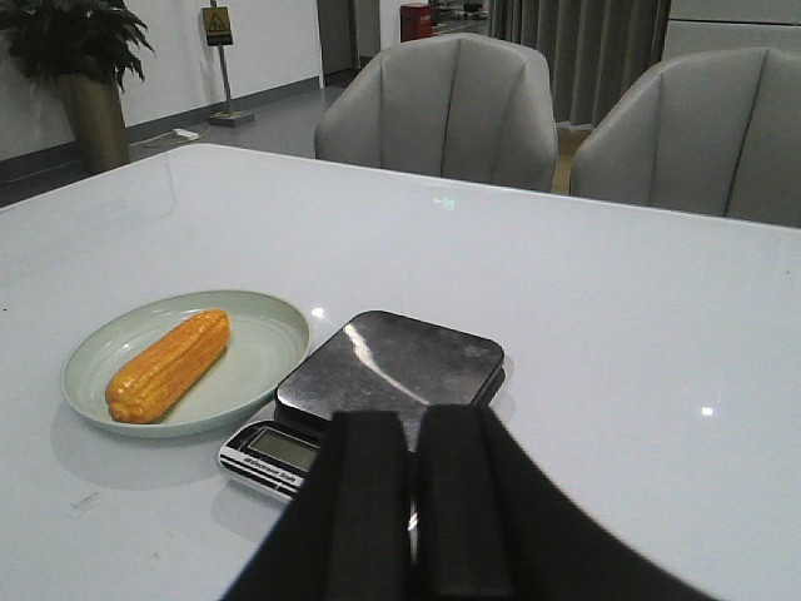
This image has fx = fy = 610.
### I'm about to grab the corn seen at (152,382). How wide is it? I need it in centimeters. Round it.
4

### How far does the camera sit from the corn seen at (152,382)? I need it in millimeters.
455

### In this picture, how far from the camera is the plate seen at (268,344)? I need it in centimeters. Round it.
55

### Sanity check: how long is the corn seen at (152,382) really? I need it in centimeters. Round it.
13

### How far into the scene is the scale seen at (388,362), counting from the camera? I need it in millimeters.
470

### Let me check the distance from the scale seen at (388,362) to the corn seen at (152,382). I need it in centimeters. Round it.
17

